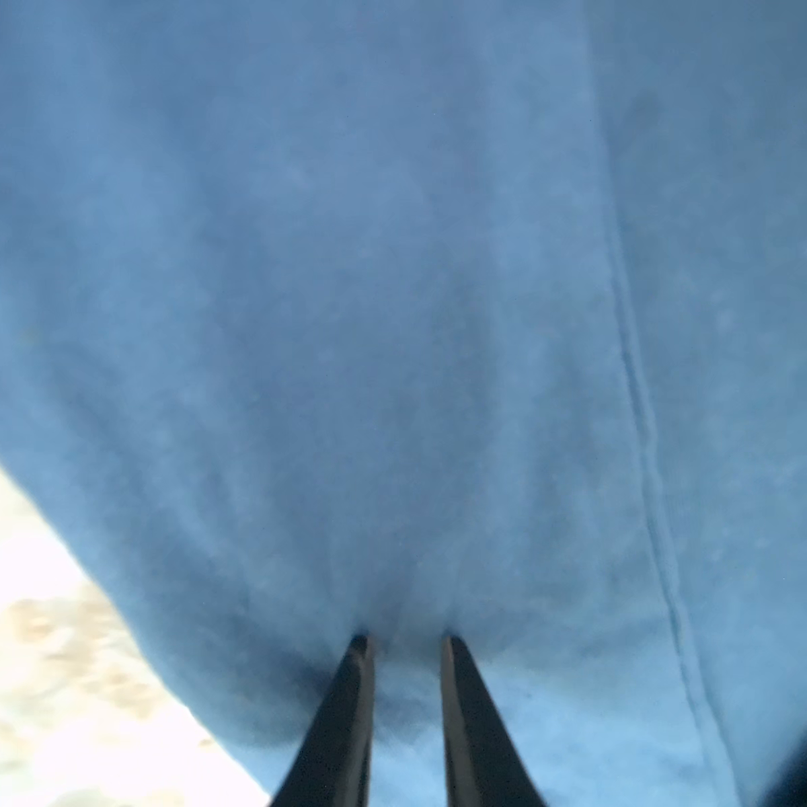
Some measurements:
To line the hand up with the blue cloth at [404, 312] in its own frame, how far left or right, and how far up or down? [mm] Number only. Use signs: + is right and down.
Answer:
(-3, -67)
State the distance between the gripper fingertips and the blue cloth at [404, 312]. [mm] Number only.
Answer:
68
